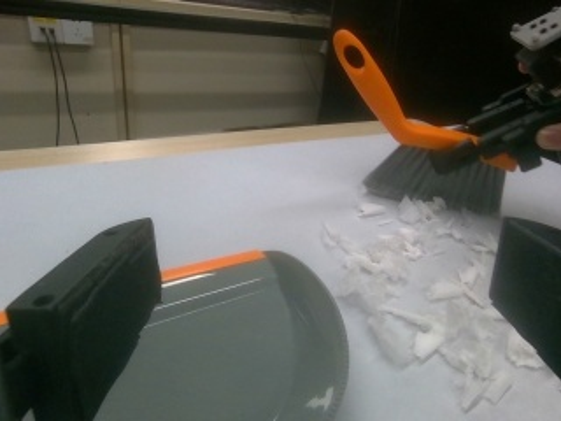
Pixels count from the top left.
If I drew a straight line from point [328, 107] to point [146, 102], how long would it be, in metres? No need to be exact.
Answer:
0.77 metres.
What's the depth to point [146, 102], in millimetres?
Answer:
1462 millimetres.
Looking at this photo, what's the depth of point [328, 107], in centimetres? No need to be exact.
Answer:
172 centimetres.
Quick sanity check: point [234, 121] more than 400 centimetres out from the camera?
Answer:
Nope.
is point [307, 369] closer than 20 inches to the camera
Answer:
Yep.
